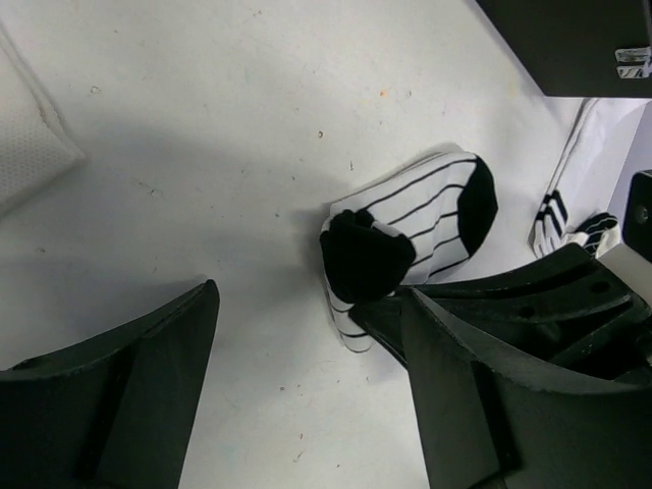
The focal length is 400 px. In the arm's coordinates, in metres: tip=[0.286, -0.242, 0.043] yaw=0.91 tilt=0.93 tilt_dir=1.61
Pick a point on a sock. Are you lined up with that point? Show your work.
Sock: at (433, 199)
Spot straight below the gripper: (257, 270)
Offset right in the picture ≈ 0.120 m
Offset up in the picture ≈ 0.015 m
Picture right, in the arm's axes = (cos(yaw), sin(yaw)) = (cos(0.91), sin(0.91)) = (0.614, 0.790)
Picture up, in the arm's axes = (-sin(yaw), cos(yaw)) = (-0.790, 0.614)
Move = offset right * picture right + offset up * picture up = 0.120 * (0.614, 0.790) + 0.015 * (-0.790, 0.614) = (0.062, 0.104) m
New position = tip + move = (0.286, -0.242) + (0.062, 0.104) = (0.348, -0.138) m
Distance to move = sqrt(0.062^2 + 0.104^2) = 0.121 m
Lined up (within 0.02 m)? 0.121 >= 0.02, so no
